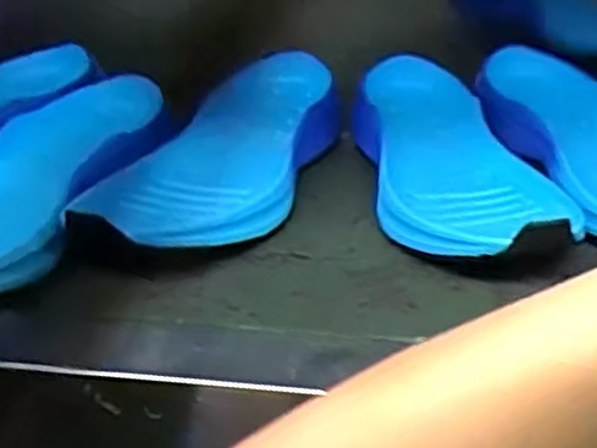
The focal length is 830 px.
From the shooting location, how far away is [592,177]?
19.04 inches

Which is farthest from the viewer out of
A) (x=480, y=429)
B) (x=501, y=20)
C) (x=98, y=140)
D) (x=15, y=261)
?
(x=501, y=20)

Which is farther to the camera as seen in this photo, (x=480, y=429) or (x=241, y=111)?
(x=241, y=111)

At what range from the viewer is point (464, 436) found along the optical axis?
0.783 ft

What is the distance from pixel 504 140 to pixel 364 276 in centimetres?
14.8

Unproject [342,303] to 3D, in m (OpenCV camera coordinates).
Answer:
(0.022, 0.039, 0.405)

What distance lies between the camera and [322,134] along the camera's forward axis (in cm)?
57.4

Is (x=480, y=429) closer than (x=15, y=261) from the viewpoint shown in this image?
Yes

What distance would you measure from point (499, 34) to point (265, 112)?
343 millimetres

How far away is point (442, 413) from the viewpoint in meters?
0.240

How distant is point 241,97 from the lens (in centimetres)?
58.5

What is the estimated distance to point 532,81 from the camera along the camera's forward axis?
22.09 inches

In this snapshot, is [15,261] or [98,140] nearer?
[15,261]

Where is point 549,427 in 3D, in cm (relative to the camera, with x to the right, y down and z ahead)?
(7.8, 6.3, 24.6)

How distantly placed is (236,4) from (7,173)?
1.012 metres

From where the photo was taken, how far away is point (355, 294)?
412 millimetres

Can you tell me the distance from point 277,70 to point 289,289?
22.6 cm

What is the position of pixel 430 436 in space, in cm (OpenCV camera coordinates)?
(3.9, 6.2, 23.7)

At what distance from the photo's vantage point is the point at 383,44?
1.597 metres

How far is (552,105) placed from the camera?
54.2cm

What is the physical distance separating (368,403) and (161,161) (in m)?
0.310

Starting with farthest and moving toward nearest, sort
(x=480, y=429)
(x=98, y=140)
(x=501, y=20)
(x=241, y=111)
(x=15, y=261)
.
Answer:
(x=501, y=20) > (x=241, y=111) > (x=98, y=140) > (x=15, y=261) > (x=480, y=429)
